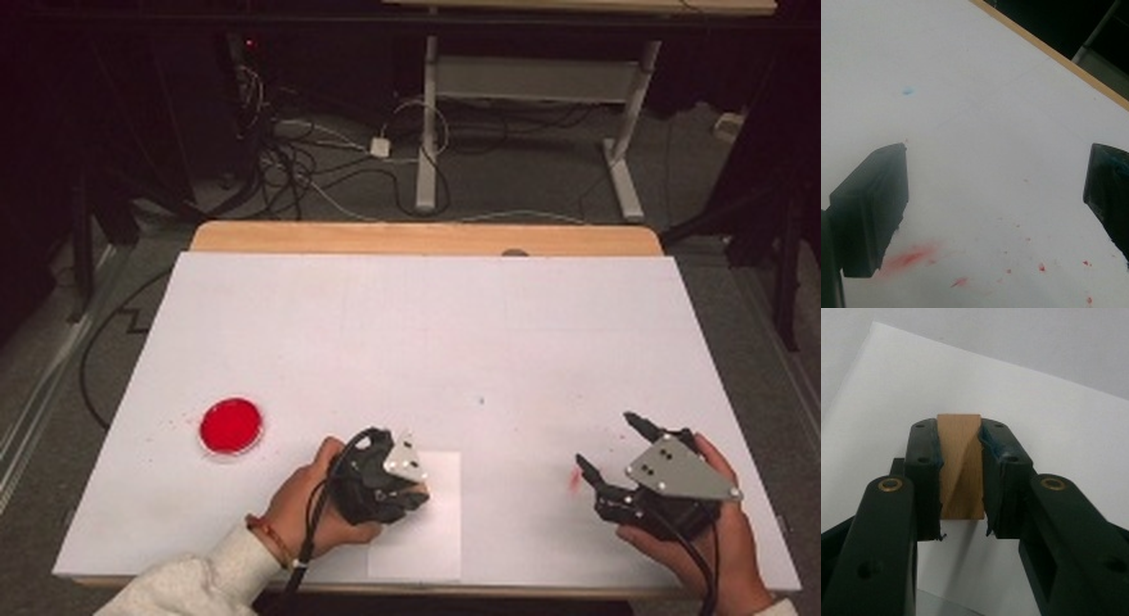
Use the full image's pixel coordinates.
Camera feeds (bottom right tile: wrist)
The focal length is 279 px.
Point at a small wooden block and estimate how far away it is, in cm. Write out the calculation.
Location: (961, 466)
Endpoints: (958, 414), (962, 518)
Size in pixels = sqrt((962 - 958)^2 + (518 - 414)^2) = 104 px
Actual size: about 3.8 cm
Depth = focal length * actual size / size in pixels = 279 * 3.8 / 104 = 10.2 cm
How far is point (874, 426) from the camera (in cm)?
11.8
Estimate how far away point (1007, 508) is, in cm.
8.4
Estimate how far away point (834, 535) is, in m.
0.070
